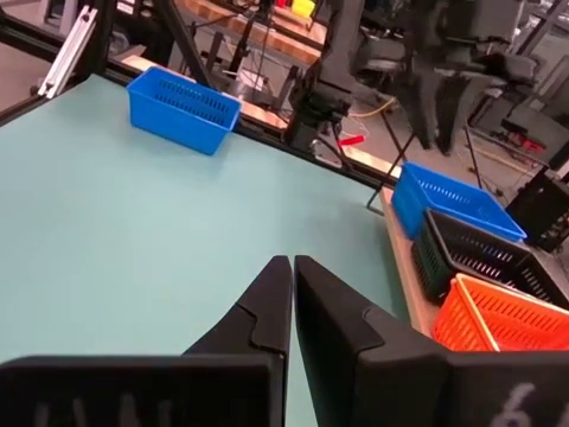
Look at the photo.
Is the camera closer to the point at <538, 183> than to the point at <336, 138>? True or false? False
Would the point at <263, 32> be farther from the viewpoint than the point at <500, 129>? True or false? False
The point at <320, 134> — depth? 697 mm
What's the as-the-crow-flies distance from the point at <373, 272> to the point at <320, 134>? 296 mm
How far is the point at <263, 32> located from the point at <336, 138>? 1026 mm
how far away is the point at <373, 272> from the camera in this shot 500 mm
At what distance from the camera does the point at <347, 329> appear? 66 mm
